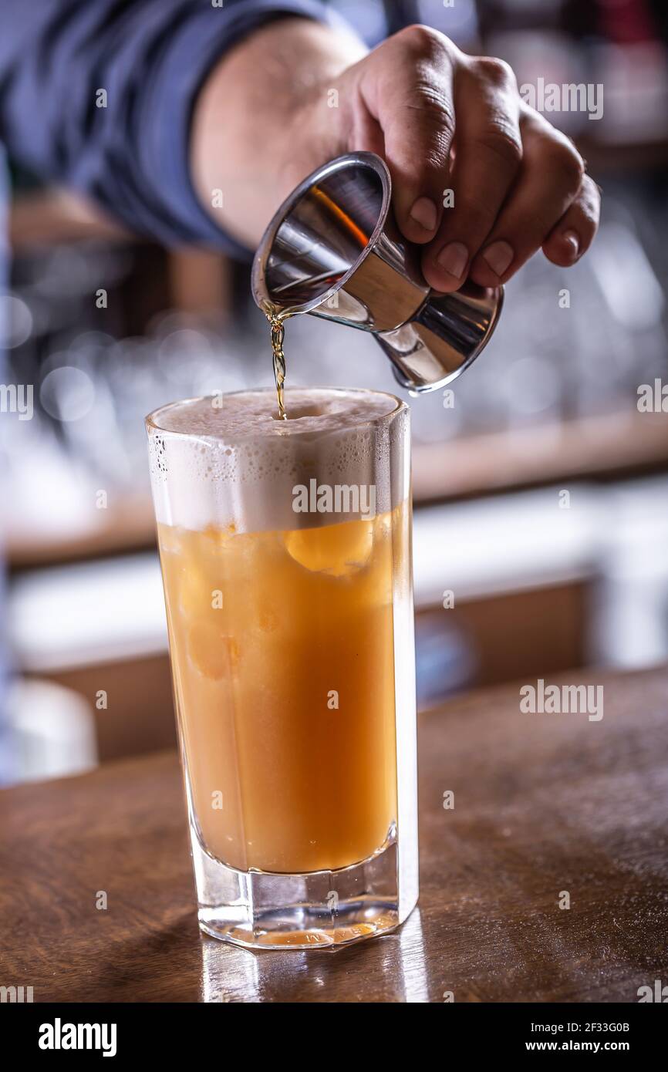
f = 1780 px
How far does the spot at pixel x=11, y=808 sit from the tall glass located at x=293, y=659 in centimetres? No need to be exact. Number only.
14
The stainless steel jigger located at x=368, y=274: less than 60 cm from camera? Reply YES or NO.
YES
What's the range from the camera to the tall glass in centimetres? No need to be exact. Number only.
46
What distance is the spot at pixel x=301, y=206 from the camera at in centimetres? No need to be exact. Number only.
48
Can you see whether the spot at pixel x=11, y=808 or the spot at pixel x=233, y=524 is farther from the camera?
spot at pixel x=11, y=808
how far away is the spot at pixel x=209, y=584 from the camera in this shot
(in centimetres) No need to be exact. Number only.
47
